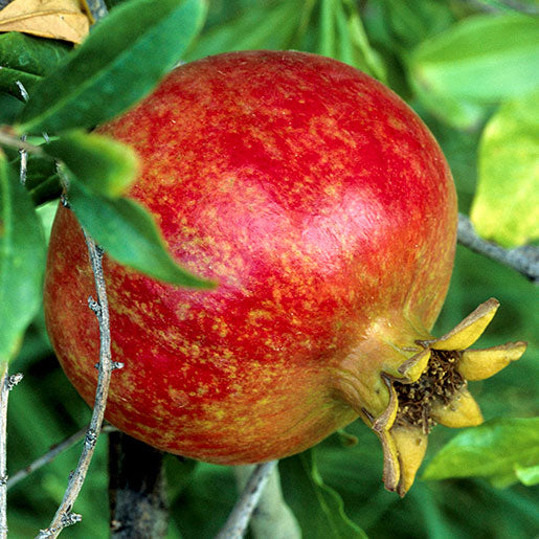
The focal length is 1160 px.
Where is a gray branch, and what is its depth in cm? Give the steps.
Pixel: (99, 397)
Opposite edges: (58, 535), (102, 250)
Span in pixels = √((102 - 58)² + (535 - 250)²) = 288 px
Physical span ≈ 5.6 cm
Depth = focal length × physical span / span in pixels = 1160 × 5.6 / 288 = 22.6 cm
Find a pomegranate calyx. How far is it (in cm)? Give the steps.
Pixel: (434, 392)
Opposite edges: (384, 483), (497, 302)
Span in pixels = √((497 - 384)² + (483 - 302)²) = 213 px
Physical span ≈ 4.7 cm
Depth = focal length × physical span / span in pixels = 1160 × 4.7 / 213 = 25.6 cm
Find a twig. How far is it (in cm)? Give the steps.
Pixel: (51, 454)
Opposite edges: (7, 483), (111, 425)
Span in pixels = √((111 - 7)² + (483 - 425)²) = 119 px
Physical span ≈ 2.9 cm
Depth = focal length × physical span / span in pixels = 1160 × 2.9 / 119 = 28.3 cm
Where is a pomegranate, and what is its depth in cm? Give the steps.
Pixel: (279, 269)
Opposite edges: (229, 55), (388, 487)
Span in pixels = √((388 - 229)² + (487 - 55)²) = 460 px
Physical span ≈ 9.4 cm
Depth = focal length × physical span / span in pixels = 1160 × 9.4 / 460 = 23.7 cm
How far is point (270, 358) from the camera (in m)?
0.235
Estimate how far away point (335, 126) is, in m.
0.237
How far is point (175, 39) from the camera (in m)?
0.197
